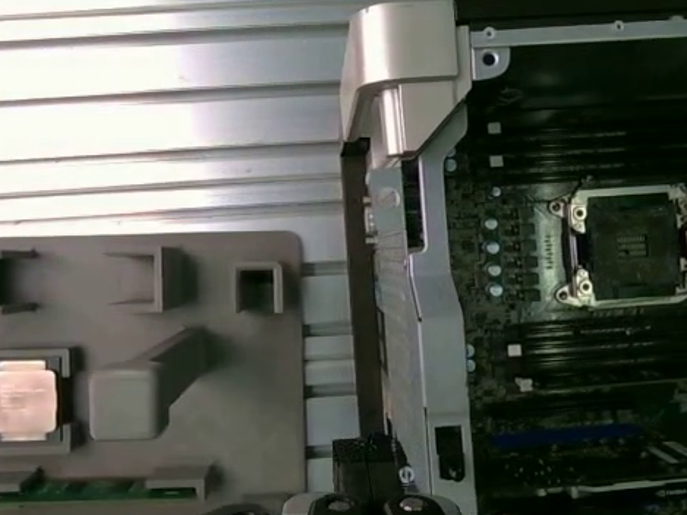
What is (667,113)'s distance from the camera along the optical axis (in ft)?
1.215

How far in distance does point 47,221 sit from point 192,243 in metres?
0.098

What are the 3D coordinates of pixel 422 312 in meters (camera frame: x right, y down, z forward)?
(0.029, 0.020, 0.217)

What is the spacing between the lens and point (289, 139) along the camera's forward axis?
381 mm

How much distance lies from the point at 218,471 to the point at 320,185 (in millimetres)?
196

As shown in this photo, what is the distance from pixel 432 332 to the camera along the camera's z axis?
0.703 feet

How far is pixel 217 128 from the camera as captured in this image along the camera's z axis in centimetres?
37.9

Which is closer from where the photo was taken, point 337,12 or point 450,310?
point 450,310

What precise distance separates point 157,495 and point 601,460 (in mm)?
257

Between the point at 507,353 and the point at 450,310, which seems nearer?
the point at 450,310

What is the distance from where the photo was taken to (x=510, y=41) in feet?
0.709

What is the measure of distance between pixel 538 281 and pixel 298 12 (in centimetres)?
23.5

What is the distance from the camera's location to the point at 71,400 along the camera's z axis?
367 mm

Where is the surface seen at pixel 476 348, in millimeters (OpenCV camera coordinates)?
(83, 57, 366)

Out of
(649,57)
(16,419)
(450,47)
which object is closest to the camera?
(450,47)

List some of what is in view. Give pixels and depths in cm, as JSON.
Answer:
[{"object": "cpu", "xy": [21, 401], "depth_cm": 35.2}, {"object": "grey fixture", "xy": [243, 378], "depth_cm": 37.5}, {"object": "green memory stick", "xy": [90, 483], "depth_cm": 36.1}, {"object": "open motherboard socket", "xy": [632, 246], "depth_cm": 37.0}]

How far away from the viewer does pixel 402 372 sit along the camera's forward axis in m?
0.271

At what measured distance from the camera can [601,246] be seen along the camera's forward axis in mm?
369
